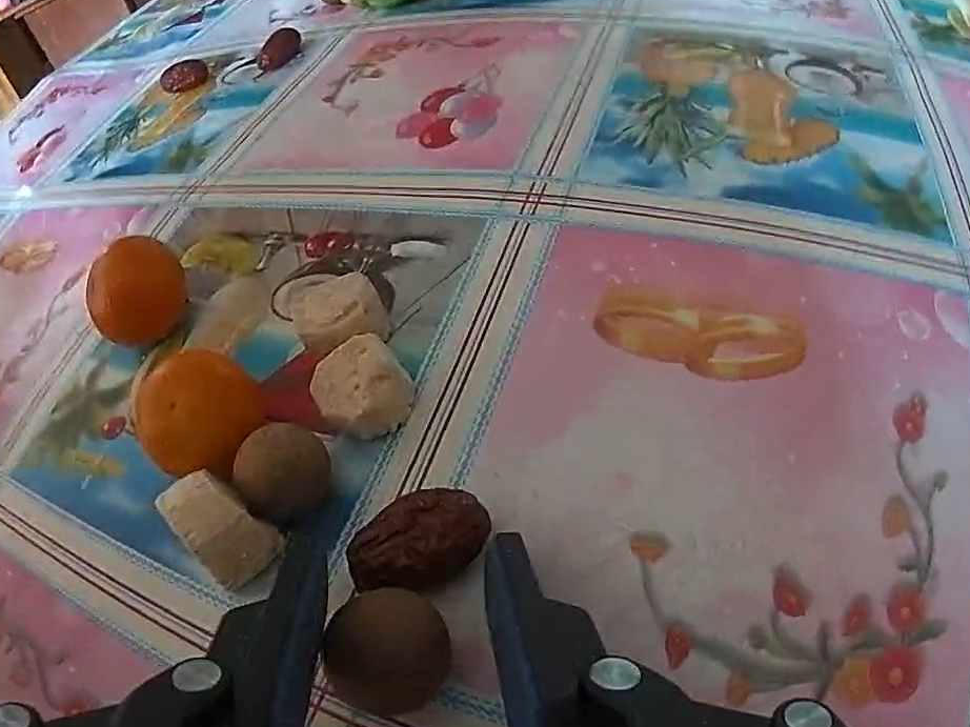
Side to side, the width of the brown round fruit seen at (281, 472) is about 0.02 metres.
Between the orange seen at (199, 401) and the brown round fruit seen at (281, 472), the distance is 0.03 metres.
